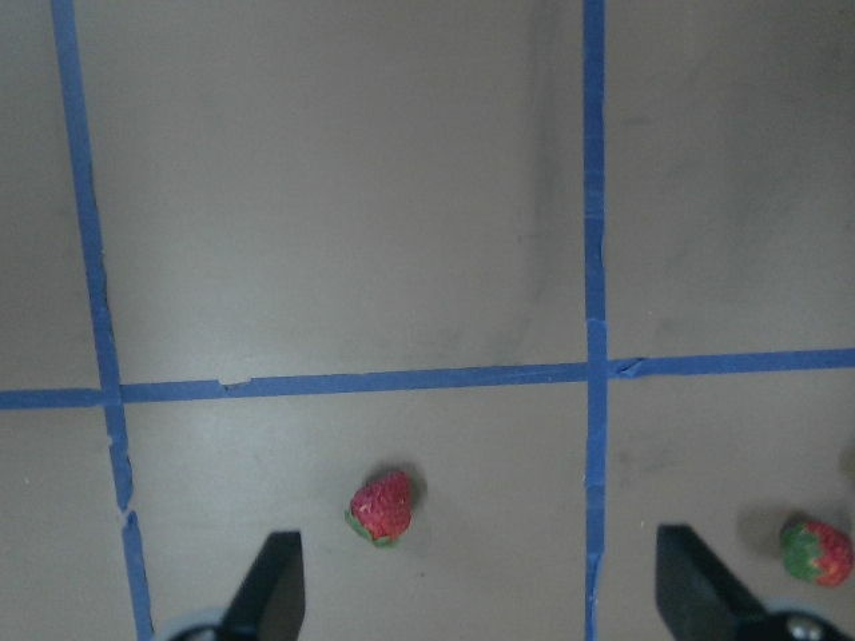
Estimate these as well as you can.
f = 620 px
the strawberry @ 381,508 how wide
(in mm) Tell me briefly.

Approximately 35mm.

